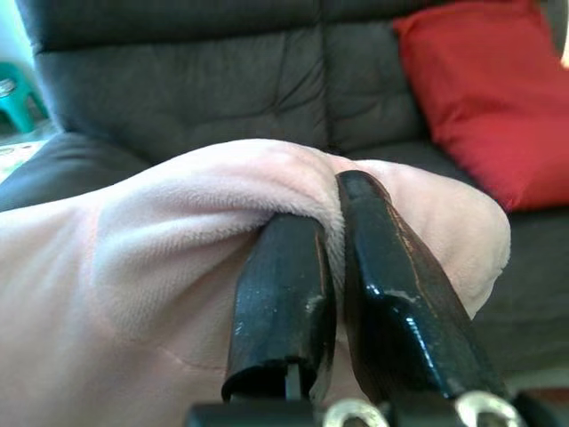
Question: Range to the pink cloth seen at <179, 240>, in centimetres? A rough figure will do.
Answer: 8 cm

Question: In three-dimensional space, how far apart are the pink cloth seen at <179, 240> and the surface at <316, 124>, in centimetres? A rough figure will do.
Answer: 90 cm

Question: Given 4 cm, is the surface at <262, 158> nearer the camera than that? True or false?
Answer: False

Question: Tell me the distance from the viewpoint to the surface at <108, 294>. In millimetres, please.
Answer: 87 mm

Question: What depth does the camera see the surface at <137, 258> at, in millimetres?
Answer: 83 mm

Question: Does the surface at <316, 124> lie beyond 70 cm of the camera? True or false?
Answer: True

